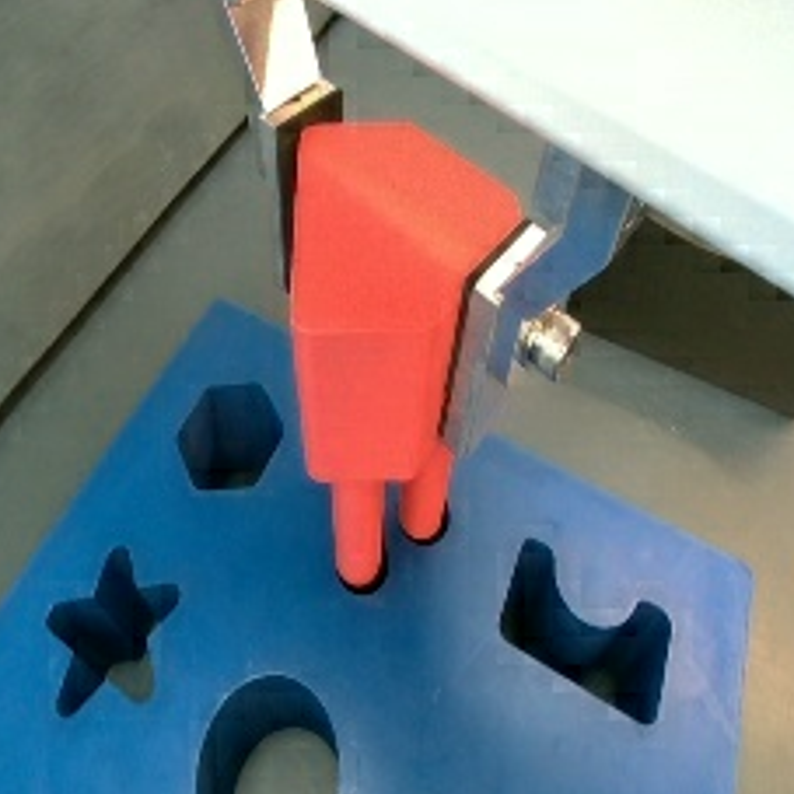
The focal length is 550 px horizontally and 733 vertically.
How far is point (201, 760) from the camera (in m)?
0.170
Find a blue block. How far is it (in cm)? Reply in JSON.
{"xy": [508, 764], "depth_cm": 16.3}
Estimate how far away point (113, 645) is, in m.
0.219
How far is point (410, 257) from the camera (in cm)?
11.9
